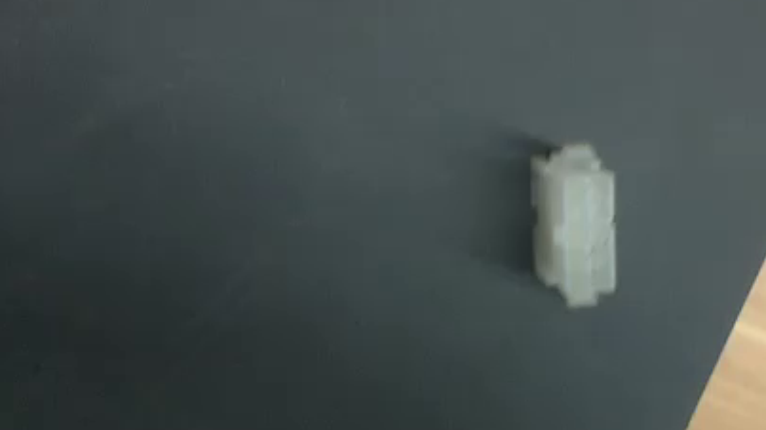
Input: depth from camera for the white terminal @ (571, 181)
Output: 21.8 centimetres.
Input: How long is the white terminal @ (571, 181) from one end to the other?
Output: 3.3 centimetres.
